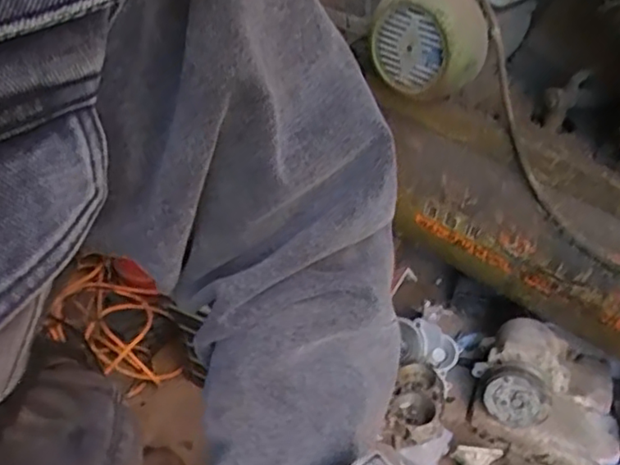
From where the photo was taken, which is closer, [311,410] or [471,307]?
[311,410]

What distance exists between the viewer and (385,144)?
11.04 inches

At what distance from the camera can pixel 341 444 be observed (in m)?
0.271

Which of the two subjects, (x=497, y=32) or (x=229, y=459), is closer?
(x=229, y=459)

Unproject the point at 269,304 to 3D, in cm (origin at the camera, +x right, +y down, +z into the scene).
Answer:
(-1.9, 3.3, 28.8)

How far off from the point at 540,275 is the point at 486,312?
0.959 ft

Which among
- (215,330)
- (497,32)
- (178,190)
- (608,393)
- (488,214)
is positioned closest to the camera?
(178,190)

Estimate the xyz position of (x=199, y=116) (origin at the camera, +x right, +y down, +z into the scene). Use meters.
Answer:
(-0.040, -0.041, 0.225)

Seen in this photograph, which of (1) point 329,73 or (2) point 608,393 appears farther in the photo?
(2) point 608,393

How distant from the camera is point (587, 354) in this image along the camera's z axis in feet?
3.646

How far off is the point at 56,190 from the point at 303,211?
13.2 centimetres

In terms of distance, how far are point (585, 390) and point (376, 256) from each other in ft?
2.917

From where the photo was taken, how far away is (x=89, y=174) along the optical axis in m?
0.197

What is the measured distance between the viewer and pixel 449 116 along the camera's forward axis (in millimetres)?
918

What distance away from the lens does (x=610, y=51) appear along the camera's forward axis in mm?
746

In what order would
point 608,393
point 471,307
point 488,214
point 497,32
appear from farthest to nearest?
point 471,307 > point 608,393 > point 488,214 > point 497,32

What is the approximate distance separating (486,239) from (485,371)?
22.2 cm

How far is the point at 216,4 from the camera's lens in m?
0.218

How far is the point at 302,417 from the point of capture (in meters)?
0.274

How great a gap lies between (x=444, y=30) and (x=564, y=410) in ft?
2.217

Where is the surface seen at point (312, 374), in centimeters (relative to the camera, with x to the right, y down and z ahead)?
(0.1, 6.5, 28.7)

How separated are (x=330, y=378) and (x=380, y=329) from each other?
0.037 m

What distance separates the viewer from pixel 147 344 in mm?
1062
